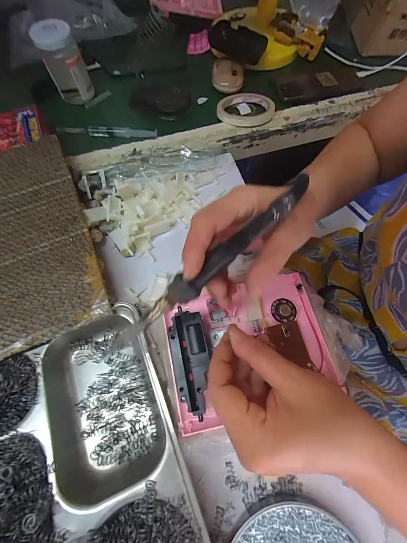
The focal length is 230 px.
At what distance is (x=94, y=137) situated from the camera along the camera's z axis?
1.321ft

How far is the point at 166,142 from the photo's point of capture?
1.250ft

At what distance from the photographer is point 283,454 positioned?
0.134m

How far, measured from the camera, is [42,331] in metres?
0.238

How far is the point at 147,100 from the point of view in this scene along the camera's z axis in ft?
1.387

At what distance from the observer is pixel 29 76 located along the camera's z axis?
417 millimetres

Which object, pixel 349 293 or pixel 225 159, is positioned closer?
pixel 349 293

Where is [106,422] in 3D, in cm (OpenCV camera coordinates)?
(-10.3, 15.9, 24.5)

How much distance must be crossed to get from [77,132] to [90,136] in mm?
23

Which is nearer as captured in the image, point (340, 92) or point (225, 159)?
point (225, 159)

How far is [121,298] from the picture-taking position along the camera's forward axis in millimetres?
297

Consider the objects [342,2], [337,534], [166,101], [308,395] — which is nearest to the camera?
[308,395]

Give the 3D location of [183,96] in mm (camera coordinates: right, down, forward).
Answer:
(-38, -330, 437)

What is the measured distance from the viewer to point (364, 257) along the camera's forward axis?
323 mm

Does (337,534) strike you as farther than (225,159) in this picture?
No

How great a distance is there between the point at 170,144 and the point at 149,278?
0.226 meters

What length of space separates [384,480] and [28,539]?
0.858ft

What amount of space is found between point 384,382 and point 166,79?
0.638m

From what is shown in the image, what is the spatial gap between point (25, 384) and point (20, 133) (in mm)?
342

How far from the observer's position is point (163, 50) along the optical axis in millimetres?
460

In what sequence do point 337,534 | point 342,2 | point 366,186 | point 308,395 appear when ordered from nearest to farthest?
point 308,395, point 337,534, point 366,186, point 342,2

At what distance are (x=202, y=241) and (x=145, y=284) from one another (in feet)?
0.602

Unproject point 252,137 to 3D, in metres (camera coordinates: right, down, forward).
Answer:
(0.084, -0.228, 0.394)
